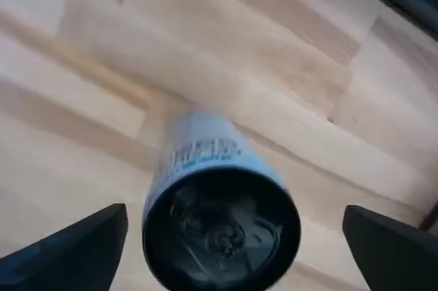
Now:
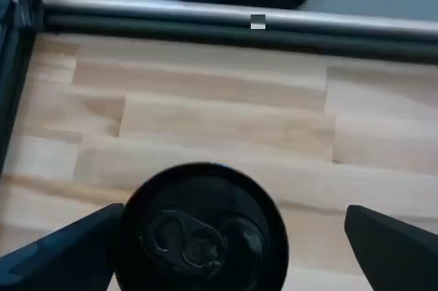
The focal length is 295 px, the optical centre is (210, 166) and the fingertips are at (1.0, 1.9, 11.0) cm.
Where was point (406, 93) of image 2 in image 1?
[423, 77]
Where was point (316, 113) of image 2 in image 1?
[338, 65]
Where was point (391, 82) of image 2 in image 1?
[418, 59]
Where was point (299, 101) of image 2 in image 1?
[330, 44]
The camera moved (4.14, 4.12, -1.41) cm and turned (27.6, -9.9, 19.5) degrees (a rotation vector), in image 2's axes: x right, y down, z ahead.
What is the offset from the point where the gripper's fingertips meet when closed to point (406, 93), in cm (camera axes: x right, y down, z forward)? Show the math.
Match in image 1: (423, 77)
Lens distortion: small
Corrected for the turn = (423, 77) rotated by (-27.6, 9.9, -19.5) degrees = (465, 139)
Disparity in x = 465 - 406 = 59 px
Pixels from centre = 465 - 210 = 255 px
Depth = (focal length * move right - pixels from centre * move ahead) / disparity = (295 * 4.14 - 255 * (-1.41)) / 59 = (1221.3 - (-359.55)) / 59 = 1580.85 / 59 = 26.8 cm
Right of the camera ~ 18.1 cm
Down from the camera ~ -6.7 cm
Offset = (right, down, depth) - fingertips = (18.1, -6.7, 26.8) - (1.0, 1.9, 11.0) = (17.1, -8.6, 15.8) cm
Between the fingers? no
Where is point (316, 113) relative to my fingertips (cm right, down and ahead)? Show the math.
Match in image 1: (338, 65)
Lens distortion: small
Corrected for the turn = (338, 65) rotated by (-27.6, 9.9, -19.5) degrees = (372, 161)
Disparity in x = 372 - 316 = 56 px
Pixels from centre = 372 - 210 = 162 px
Depth = (focal length * move right - pixels from centre * move ahead) / disparity = (295 * 4.14 - 162 * (-1.41)) / 56 = (1221.3 - (-228.42)) / 56 = 1449.72 / 56 = 25.9 cm
Right of the camera = (x - centre x) * depth / focal length = (316 - 210) * 25.9 / 295 = 9.3 cm
Down from the camera = (y - centre y) * depth / focal length = (113 - 166) * 25.9 / 295 = -4.7 cm
Offset = (right, down, depth) - fingertips = (9.3, -4.7, 25.9) - (1.0, 1.9, 11.0) = (8.3, -6.6, 14.9) cm
Between the fingers? no
